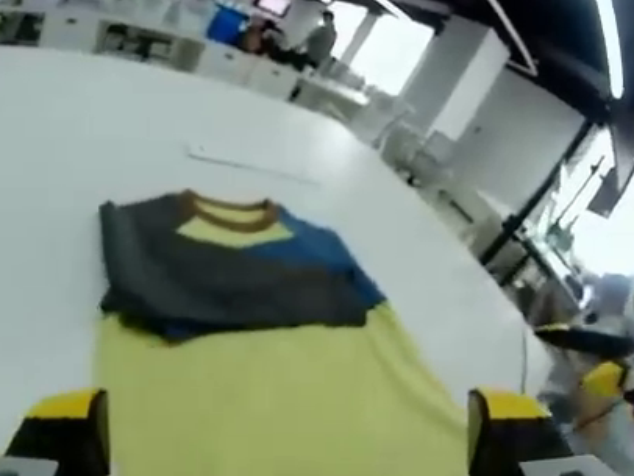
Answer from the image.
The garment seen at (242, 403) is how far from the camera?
roughly 23 centimeters
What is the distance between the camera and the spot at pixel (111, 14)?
roughly 150 centimeters
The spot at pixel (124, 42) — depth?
roughly 336 centimeters
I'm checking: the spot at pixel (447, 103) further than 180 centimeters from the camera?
yes
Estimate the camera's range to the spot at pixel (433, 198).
roughly 494 centimeters
